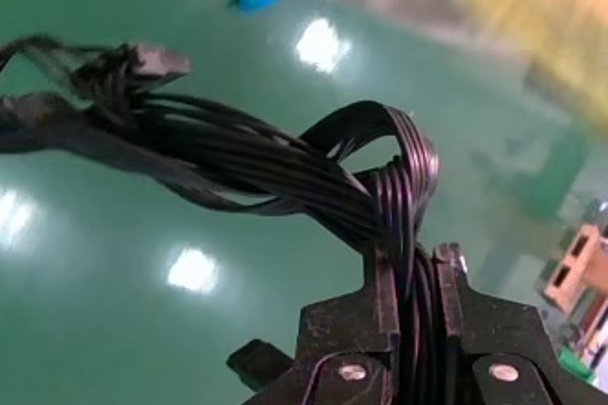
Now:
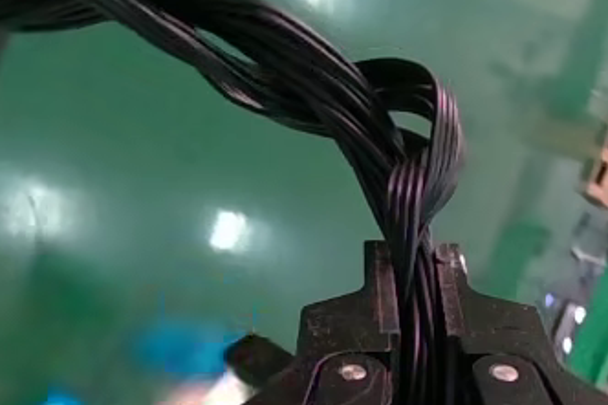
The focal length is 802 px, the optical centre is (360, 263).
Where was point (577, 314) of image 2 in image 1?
out of view
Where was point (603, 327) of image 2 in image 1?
out of view
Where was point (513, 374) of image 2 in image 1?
on the gripper
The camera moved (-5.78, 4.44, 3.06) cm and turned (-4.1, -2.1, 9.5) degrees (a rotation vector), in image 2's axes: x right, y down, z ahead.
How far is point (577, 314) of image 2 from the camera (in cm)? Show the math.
In image 1: out of view, so can't triangulate
Estimated depth ≈ 386.0 cm
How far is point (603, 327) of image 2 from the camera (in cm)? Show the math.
In image 1: out of view, so can't triangulate
Estimated depth ≈ 379.7 cm
